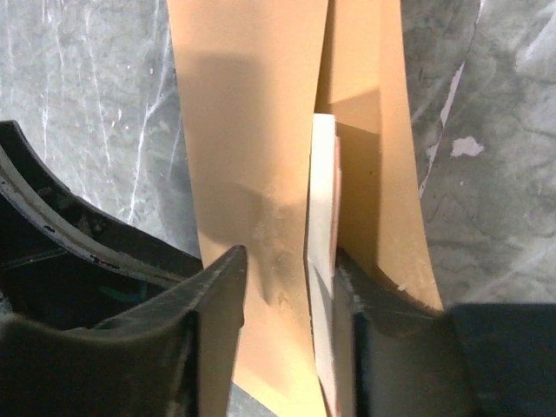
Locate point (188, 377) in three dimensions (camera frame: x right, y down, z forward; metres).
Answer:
(-0.018, 0.033, 0.075)

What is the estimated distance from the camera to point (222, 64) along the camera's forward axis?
15.9cm

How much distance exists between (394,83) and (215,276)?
7.9cm

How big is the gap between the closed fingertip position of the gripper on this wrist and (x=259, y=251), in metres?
0.034

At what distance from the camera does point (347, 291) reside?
94mm

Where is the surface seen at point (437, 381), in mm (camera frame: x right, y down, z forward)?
(17, 18, 39)

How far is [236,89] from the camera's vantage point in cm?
15.8

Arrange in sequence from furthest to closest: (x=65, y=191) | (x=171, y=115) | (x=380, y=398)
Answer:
(x=171, y=115)
(x=65, y=191)
(x=380, y=398)

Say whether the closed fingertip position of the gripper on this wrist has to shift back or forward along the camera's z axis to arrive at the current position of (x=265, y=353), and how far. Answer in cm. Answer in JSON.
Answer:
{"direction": "forward", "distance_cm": 5.4}

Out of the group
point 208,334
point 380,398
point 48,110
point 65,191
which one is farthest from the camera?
point 48,110

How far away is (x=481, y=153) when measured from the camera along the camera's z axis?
0.105m

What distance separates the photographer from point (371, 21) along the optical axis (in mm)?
113

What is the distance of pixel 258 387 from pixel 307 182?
0.447 ft

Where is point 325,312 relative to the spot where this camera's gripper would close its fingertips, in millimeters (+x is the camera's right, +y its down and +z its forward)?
(15, 24, 1)

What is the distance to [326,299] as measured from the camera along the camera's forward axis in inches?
5.79

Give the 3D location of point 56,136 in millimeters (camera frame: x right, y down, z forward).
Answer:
(-182, -59, 321)

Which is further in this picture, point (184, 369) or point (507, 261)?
point (507, 261)

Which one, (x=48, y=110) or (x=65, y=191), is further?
(x=48, y=110)

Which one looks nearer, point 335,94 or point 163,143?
point 335,94

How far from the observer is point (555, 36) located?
0.086 m

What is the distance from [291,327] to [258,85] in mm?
111

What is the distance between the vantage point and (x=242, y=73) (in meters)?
0.153

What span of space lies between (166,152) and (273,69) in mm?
99

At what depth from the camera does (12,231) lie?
11.4cm

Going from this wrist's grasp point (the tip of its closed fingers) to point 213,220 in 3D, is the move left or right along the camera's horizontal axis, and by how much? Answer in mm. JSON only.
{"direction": "left", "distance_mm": 38}

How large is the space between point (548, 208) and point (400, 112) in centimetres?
5.0
